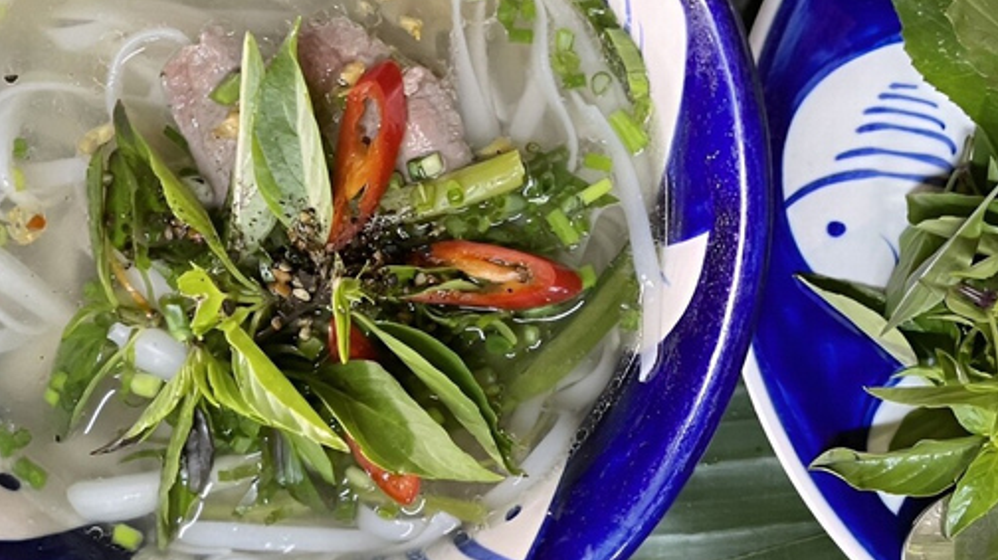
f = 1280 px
The red chili slice at pixel [367, 151] lies at a distance from the thai basil leaf at pixel [290, 147] of about 21 millimeters.
The range from the camera to the thai basil leaf at pixel [290, 147] is 245 millimeters.
From the viewpoint of this photo, the red chili slice at pixel [367, 151] is 262 millimeters away.
The z-distance from the camera to the rice noodle at pixel [634, 230] is 278 millimeters.
The photo places the sliced pork at pixel [200, 107] at a depth of 275 millimeters.
The estimated depth of the surface at [569, 202] from the camera is 276 millimeters.
In camera coordinates, the surface at [577, 373] has a depth of 281 millimeters.
